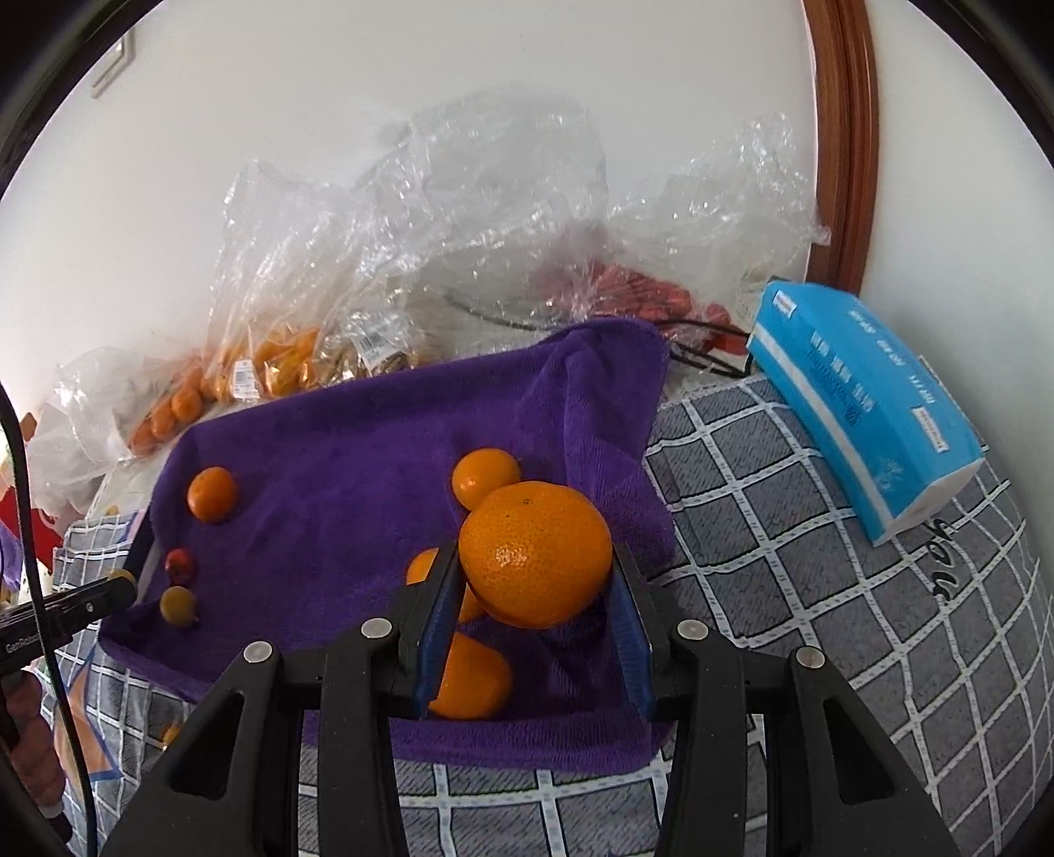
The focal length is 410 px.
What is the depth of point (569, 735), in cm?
10.2
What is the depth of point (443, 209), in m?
0.218
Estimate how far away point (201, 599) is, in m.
0.178
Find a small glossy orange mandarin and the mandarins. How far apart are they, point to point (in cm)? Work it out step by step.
Small glossy orange mandarin: pixel (535, 553), depth ≈ 10.1 cm
Mandarins: pixel (471, 676), depth ≈ 11.9 cm
Gap across the image ≈ 5.3 cm
Depth gap = 11.9 − 10.1 = 1.8 cm
Total distance = √(gap across the image² + depth gap²) = √(5.3² + 1.8²) = 5.6 cm
